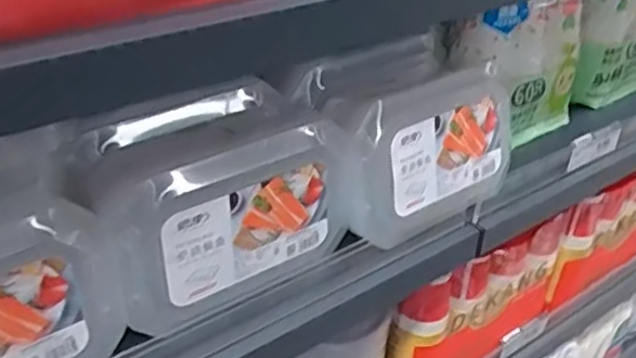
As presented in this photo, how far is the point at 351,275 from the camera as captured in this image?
0.616m

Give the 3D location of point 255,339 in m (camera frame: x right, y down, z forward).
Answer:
(-0.051, 0.130, 0.559)

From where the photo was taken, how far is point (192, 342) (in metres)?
0.545

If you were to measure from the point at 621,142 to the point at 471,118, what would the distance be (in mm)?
283

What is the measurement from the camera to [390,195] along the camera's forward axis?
0.626 metres

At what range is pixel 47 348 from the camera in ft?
1.574

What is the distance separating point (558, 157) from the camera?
0.789 metres

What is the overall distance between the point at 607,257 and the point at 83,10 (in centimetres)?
88.7

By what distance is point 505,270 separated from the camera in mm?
862

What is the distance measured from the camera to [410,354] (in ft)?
2.668

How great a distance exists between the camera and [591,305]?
1.050 meters

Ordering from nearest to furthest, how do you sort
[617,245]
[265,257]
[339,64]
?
[265,257]
[339,64]
[617,245]

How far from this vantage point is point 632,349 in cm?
137.0

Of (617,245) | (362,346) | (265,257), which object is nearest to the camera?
(265,257)

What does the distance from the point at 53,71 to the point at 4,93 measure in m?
0.027

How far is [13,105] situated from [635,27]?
0.812 metres

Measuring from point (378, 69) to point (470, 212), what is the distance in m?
0.172

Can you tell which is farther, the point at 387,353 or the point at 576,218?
the point at 576,218

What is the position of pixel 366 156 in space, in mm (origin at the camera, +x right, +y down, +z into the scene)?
(42, -19, 595)

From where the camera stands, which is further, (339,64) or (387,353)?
(387,353)

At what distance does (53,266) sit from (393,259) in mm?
302

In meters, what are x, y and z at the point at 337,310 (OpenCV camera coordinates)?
(0.017, 0.116, 0.603)

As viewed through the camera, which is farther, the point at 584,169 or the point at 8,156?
the point at 584,169
